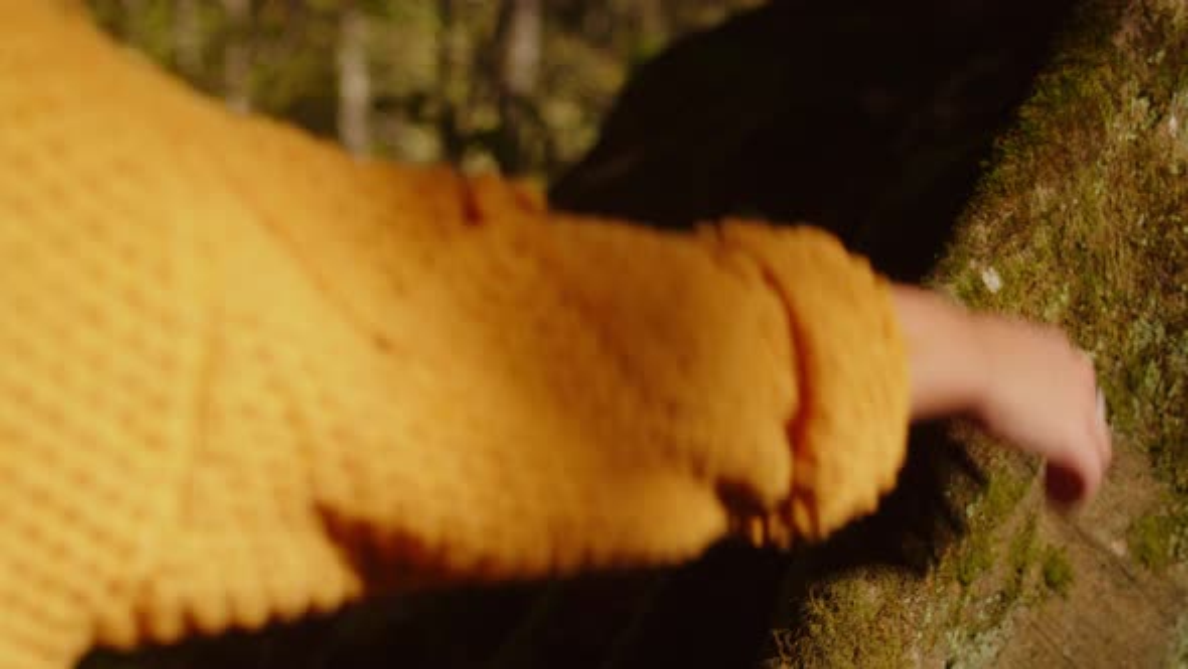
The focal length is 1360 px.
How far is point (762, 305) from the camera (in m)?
0.562
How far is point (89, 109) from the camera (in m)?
0.496
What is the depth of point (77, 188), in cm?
48.5
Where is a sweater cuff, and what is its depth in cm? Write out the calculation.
Position in the image: (834, 379)
Edge pixels: (818, 230), (850, 516)
Apparent span = √((850 − 818)² + (516 − 230)²) = 288 px
Actual span ≈ 12.0 cm
Depth = focal length × actual span ÷ apparent span = 1360 × 12.0 ÷ 288 = 56.7 cm
